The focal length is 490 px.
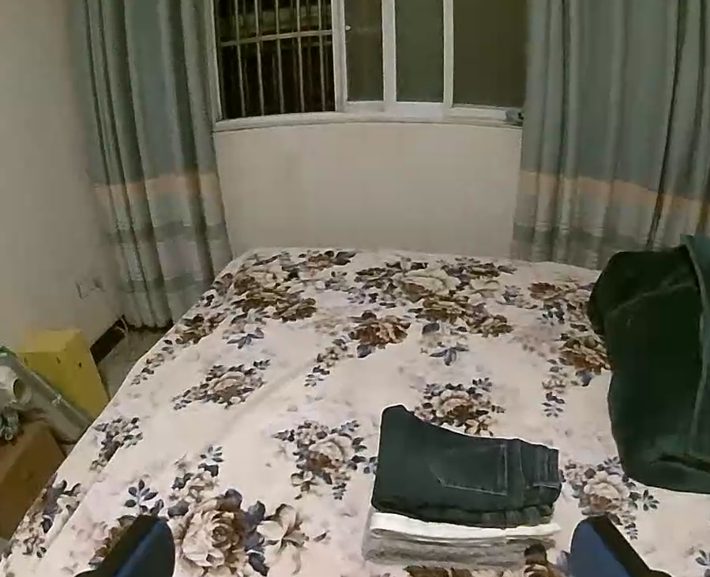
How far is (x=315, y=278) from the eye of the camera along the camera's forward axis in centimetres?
166.3

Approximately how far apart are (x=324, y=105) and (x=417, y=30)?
1.782ft

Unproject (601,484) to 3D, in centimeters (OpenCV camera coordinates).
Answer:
(49.9, 37.7, 82.1)

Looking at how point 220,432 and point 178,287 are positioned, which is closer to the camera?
point 220,432

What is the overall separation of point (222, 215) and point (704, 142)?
2.05 m

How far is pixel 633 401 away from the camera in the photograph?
890 millimetres

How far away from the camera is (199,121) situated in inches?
75.03

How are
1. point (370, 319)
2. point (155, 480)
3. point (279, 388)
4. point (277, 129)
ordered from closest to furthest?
point (155, 480) < point (279, 388) < point (370, 319) < point (277, 129)

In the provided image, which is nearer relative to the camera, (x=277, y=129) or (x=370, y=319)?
(x=370, y=319)

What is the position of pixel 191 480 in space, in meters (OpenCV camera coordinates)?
(-0.329, 0.369, 0.862)

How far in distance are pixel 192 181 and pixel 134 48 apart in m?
0.68

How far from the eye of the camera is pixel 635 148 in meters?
1.58

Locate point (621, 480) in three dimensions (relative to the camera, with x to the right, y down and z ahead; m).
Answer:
(0.549, 0.370, 0.820)

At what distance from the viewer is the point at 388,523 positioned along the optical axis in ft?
2.18

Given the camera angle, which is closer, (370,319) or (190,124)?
(370,319)

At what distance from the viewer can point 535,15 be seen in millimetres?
1459

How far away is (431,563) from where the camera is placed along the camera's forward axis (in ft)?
2.28

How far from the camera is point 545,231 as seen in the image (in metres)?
1.81

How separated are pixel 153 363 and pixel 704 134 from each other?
6.797 feet

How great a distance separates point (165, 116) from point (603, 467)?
79.30 inches

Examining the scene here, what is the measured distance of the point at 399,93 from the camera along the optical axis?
191.5cm

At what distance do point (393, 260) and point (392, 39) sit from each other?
94.1cm

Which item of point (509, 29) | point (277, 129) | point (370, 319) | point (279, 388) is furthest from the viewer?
point (277, 129)
